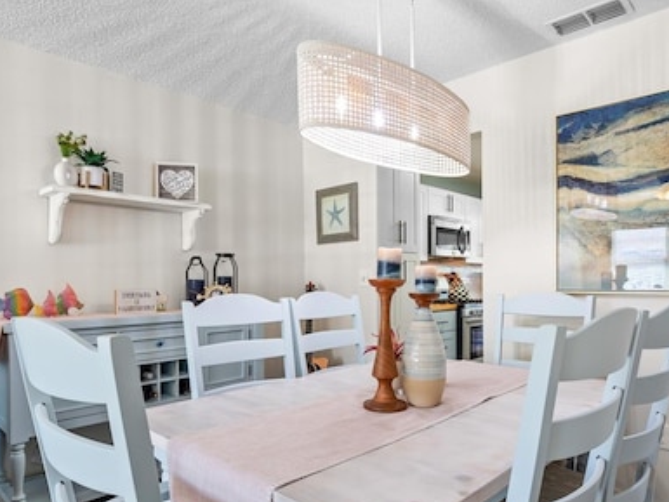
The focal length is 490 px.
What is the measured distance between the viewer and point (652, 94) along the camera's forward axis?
2.27 m

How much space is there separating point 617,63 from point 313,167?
6.70 feet

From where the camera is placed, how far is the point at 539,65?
2666 millimetres

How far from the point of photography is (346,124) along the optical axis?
1428 mm

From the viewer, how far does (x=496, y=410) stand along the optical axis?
1.26 metres

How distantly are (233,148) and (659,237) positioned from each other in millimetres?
2524

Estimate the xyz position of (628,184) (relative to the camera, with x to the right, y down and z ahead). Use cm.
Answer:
(136, -30, 229)

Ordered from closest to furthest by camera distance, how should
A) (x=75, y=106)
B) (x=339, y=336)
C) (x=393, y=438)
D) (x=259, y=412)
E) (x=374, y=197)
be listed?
(x=393, y=438)
(x=259, y=412)
(x=339, y=336)
(x=75, y=106)
(x=374, y=197)

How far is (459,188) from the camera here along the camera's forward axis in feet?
17.1

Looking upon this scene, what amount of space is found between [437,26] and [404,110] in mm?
1135

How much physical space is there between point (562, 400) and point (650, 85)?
171 centimetres

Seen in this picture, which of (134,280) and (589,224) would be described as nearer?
(589,224)

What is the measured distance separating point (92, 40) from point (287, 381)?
2.00 meters

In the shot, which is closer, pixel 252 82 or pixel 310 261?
pixel 252 82

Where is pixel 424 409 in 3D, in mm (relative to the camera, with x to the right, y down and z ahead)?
(243, 425, 1278)

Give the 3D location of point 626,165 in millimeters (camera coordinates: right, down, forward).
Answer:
(1361, -390, 2301)

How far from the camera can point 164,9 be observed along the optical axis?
2.24 m

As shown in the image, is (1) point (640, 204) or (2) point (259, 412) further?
(1) point (640, 204)

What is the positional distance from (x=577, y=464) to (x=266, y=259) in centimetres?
234

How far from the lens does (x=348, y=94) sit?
4.70ft

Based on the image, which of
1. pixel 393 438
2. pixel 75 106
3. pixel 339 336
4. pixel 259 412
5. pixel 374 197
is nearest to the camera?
pixel 393 438

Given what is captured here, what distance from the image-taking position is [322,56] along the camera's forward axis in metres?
1.44

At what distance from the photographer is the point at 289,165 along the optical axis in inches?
146
